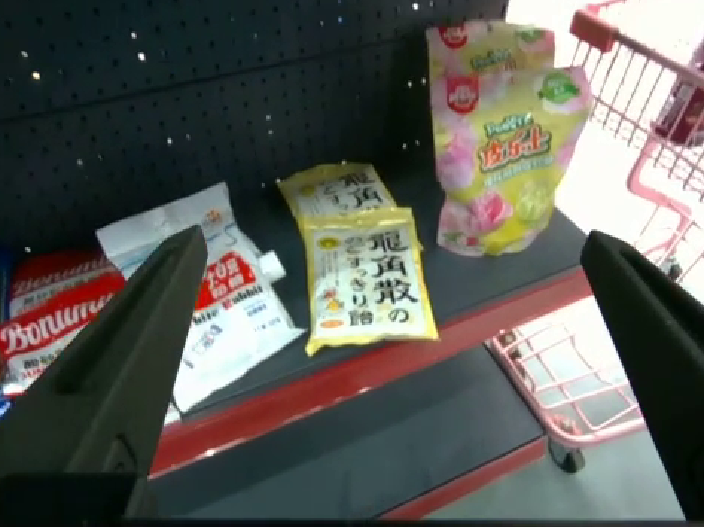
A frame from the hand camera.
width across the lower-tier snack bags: 12.2 centimeters.
